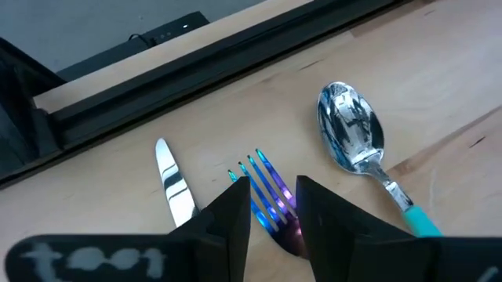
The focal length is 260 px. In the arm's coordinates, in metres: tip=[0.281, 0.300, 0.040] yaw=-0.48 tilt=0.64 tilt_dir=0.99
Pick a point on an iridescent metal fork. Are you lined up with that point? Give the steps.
Iridescent metal fork: at (273, 194)
Spot straight below the gripper: (264, 195)
Gap right in the image ≈ 0.005 m
Gap up in the image ≈ 0.001 m
Image right, in the arm's axes = (cos(yaw), sin(yaw)) = (cos(-0.48), sin(-0.48)) = (0.887, -0.462)
Image up, in the arm's axes = (-sin(yaw), cos(yaw)) = (0.462, 0.887)
Move = gap right × image right + gap up × image up = 0.005 × (0.887, -0.462) + 0.001 × (0.462, 0.887) = (0.005, -0.001) m
New position = tip + move = (0.281, 0.300) + (0.005, -0.001) = (0.286, 0.299) m
Distance to move = √(0.005² + (-0.001)²) = 0.005 m
Lined up (within 0.02 m)? 0.005 < 0.02, so yes
